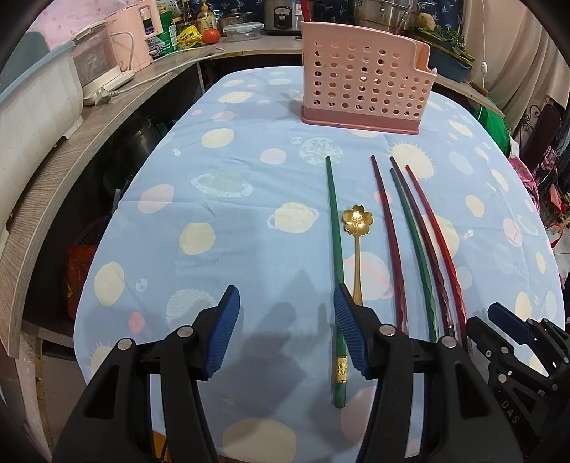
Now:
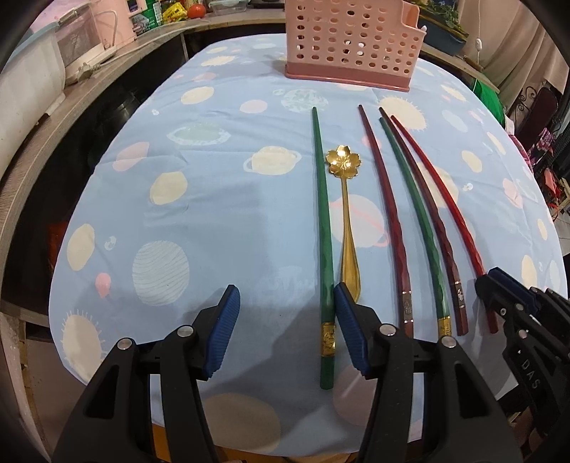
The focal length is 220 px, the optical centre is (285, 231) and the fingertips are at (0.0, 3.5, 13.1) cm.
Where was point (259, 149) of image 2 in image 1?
[281, 205]
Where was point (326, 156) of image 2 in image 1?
[342, 214]
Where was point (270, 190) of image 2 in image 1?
[292, 248]
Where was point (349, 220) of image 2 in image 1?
[360, 275]
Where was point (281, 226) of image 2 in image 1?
[302, 282]
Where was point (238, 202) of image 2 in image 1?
[263, 258]
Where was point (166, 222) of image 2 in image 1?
[197, 272]
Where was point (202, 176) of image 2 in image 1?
[229, 230]
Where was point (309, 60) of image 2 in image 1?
[325, 106]
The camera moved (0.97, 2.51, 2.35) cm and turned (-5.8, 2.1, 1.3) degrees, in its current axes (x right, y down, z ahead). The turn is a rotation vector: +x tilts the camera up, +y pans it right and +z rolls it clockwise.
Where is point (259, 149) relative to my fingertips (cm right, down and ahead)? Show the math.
Same point in image 1: (281, 205)
Lens distortion: too large to triangulate
Depth ~ 17.6 cm
Right of the camera ~ -2.2 cm
Down from the camera ~ -6.9 cm
Offset = (right, down, depth) - fingertips = (-2.2, -6.9, 17.6) - (0.0, 3.5, 13.1) = (-2.2, -10.4, 4.5) cm
Would closing now pinch that exact spot? no
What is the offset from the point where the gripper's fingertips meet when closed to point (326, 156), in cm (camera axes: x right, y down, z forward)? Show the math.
Same point in image 1: (342, 214)
Lens distortion: too large to triangulate
Depth ~ 17.2 cm
Right of the camera ~ 3.3 cm
Down from the camera ~ -6.2 cm
Offset = (right, down, depth) - fingertips = (3.3, -6.2, 17.2) - (0.0, 3.5, 13.1) = (3.3, -9.7, 4.1) cm
Would closing now pinch that exact spot? no
